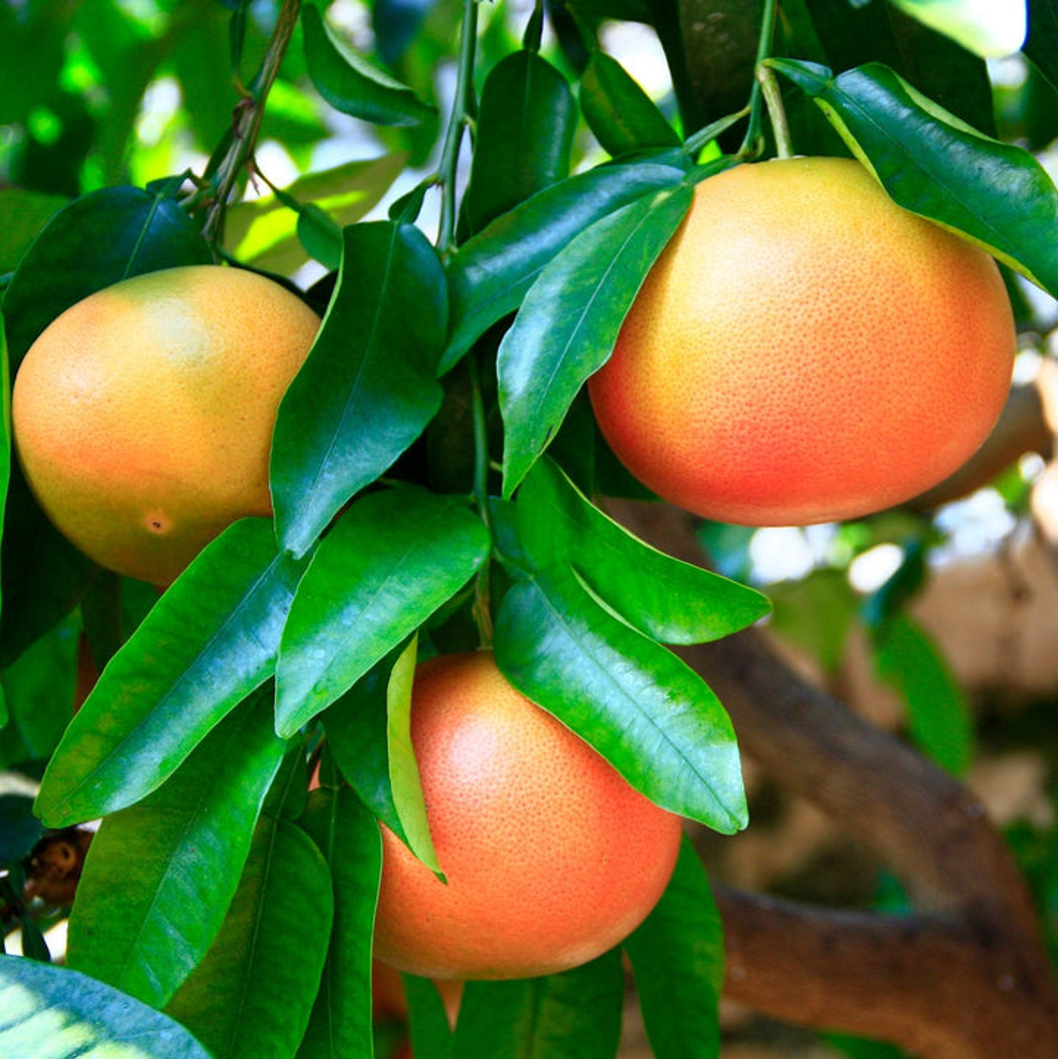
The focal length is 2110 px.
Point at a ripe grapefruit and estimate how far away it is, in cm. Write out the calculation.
Pixel: (805, 350)
Edges: (597, 414), (1005, 291)
Apparent size = √((1005 - 597)² + (414 - 291)²) = 426 px
Physical size ≈ 11.8 cm
Depth = focal length × physical size / apparent size = 2110 × 11.8 / 426 = 58.4 cm
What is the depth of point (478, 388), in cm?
63.3
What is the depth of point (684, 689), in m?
0.563
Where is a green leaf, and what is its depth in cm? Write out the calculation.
Pixel: (360, 378)
Edges: (296, 554), (416, 228)
Apparent size = √((416 - 296)² + (554 - 228)²) = 347 px
Physical size ≈ 9.9 cm
Depth = focal length × physical size / apparent size = 2110 × 9.9 / 347 = 60.2 cm
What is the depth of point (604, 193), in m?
0.625
